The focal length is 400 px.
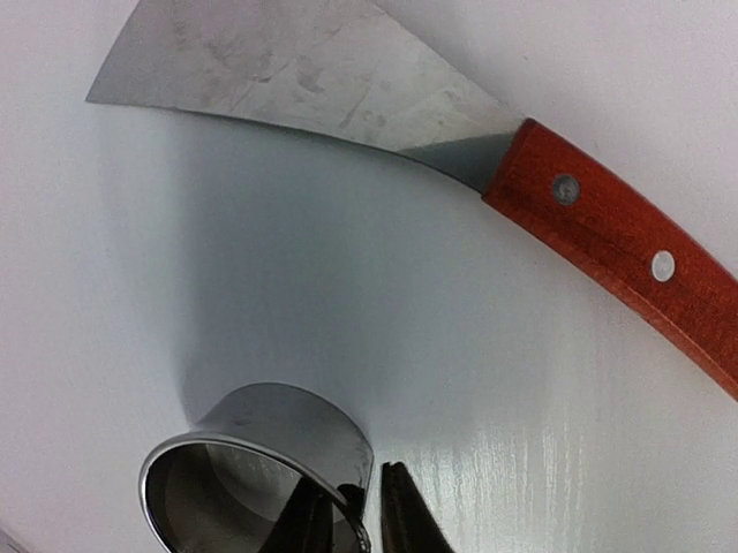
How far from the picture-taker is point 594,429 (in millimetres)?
101

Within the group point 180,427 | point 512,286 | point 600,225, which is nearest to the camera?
point 600,225

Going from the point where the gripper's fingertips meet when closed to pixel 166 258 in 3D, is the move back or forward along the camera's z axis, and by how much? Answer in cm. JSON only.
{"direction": "forward", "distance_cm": 1.8}

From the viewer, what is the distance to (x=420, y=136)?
97 mm

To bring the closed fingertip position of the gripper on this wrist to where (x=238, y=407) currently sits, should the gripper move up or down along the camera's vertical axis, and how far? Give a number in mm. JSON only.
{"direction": "up", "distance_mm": 18}

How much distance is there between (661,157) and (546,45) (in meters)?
0.046

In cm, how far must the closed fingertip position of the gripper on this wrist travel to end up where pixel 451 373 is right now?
3.5

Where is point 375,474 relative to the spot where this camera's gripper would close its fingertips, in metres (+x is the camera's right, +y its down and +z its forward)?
(0.002, 0.009, 0.017)

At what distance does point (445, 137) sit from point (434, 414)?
75 mm

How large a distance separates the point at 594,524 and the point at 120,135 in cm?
21.0

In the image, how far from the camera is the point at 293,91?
100 millimetres

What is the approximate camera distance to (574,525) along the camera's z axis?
0.347 ft

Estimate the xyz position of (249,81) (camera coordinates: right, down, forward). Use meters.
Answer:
(-0.032, -0.056, 0.101)

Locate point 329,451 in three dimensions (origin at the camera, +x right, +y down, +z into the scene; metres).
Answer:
(-0.007, 0.040, 0.087)

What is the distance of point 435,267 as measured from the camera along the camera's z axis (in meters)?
0.101

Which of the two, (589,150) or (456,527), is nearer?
(589,150)

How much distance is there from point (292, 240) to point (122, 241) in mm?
60

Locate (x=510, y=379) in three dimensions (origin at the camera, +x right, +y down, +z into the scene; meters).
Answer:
(0.041, 0.028, 0.102)

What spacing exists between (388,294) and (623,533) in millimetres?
128

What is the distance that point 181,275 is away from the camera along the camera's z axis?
0.366 ft

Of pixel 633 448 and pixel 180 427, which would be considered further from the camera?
pixel 180 427

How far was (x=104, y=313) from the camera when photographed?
0.118m

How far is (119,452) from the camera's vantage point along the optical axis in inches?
5.01

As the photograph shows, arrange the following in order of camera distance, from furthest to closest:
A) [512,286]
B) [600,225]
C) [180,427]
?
1. [180,427]
2. [512,286]
3. [600,225]

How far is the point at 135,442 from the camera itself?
4.91 inches

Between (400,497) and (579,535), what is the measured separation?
0.289 feet
